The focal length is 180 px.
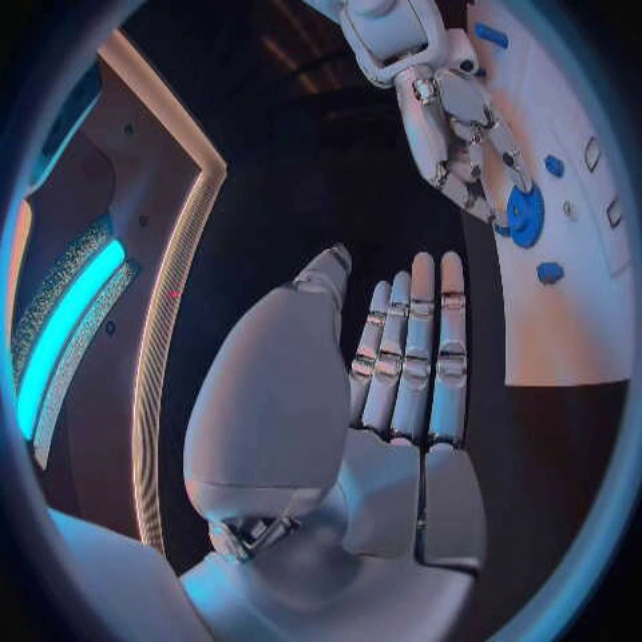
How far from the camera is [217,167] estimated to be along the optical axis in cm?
148.7

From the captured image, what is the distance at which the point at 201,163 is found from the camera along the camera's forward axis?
133.5 cm

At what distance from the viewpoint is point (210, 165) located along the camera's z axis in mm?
1417
